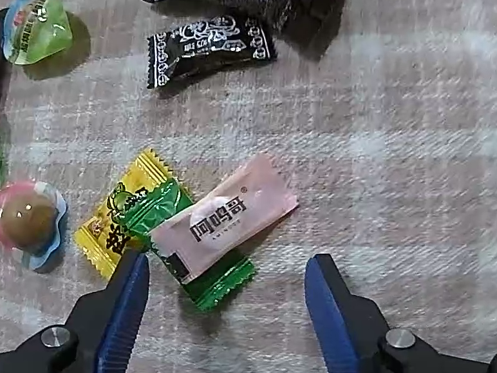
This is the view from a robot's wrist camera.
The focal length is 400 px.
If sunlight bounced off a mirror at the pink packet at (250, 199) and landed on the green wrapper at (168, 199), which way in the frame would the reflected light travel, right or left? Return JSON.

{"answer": "left"}

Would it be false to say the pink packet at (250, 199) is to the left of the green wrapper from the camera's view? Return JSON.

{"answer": "yes"}

